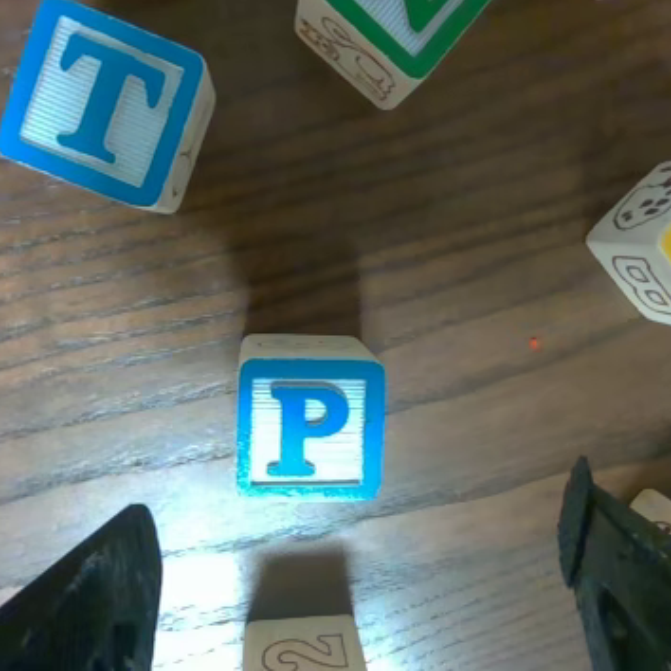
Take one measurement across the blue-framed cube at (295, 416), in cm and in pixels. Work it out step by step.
True size ≈ 2.9 cm
Opposite edges: (237, 414), (383, 420)
Size in pixels = sqrt((383 - 237)^2 + (420 - 414)^2) = 146 px
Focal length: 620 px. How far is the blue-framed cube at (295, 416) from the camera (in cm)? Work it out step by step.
Depth = focal length * true size / size in pixels = 620 * 2.9 / 146 = 12.3 cm
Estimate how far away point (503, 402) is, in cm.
16.1
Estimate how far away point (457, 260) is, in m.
0.153
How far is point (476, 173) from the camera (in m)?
0.151
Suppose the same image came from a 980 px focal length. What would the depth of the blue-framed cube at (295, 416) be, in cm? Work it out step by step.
Depth = focal length * true size / size in pixels = 980 * 2.9 / 146 = 19.5 cm
